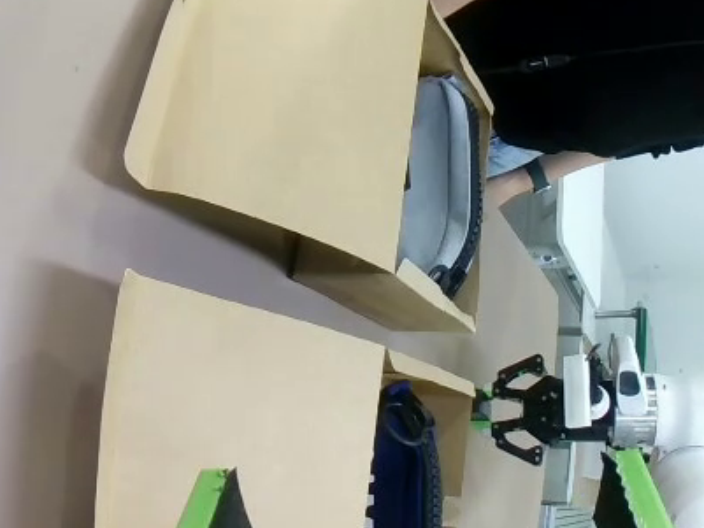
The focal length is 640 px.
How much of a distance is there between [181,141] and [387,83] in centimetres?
15.9

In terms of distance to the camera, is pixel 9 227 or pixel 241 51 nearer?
pixel 9 227

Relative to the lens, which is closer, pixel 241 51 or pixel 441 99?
pixel 241 51

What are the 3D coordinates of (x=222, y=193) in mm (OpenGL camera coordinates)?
(-74, 40, -358)

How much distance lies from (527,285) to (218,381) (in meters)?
0.787

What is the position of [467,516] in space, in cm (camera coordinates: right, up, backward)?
(14.8, -33.1, -77.9)

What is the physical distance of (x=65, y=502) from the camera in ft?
0.958

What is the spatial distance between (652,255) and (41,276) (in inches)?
149.24

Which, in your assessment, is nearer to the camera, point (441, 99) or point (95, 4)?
point (95, 4)

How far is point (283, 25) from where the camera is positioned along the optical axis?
0.399 metres

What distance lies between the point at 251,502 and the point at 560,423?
44.5cm

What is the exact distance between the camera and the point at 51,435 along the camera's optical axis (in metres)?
0.290

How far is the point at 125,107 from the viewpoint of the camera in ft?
1.117

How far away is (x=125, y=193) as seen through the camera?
0.341 metres

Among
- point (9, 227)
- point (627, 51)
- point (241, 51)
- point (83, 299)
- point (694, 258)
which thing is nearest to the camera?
point (9, 227)

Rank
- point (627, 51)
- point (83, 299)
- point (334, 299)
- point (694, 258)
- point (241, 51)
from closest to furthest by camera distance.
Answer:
1. point (83, 299)
2. point (241, 51)
3. point (334, 299)
4. point (627, 51)
5. point (694, 258)

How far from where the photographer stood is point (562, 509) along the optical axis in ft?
6.271

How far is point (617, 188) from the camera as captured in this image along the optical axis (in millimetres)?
3145

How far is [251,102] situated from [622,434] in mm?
545

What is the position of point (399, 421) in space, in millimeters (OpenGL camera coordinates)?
(35, -119, -470)

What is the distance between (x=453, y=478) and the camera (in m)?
0.557

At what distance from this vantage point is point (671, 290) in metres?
3.612

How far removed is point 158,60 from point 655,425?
2.028ft
